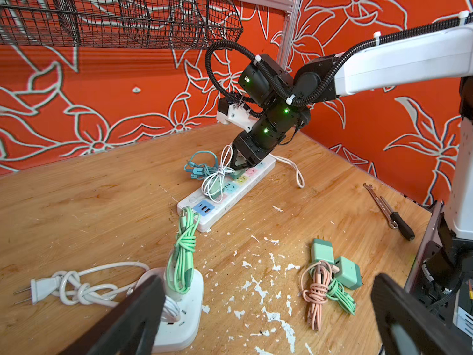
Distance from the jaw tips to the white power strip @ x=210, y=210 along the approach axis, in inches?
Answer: Along the tool axis, the white power strip @ x=210, y=210 sits beyond the tool tip by 12.0 in.
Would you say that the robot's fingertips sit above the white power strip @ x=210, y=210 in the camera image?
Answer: No.
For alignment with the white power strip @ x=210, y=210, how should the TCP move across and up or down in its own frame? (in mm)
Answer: The alignment correction needed for the white power strip @ x=210, y=210 in the gripper's own frame is 116 mm left and 201 mm down.
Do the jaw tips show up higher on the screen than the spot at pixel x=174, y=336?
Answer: Yes.
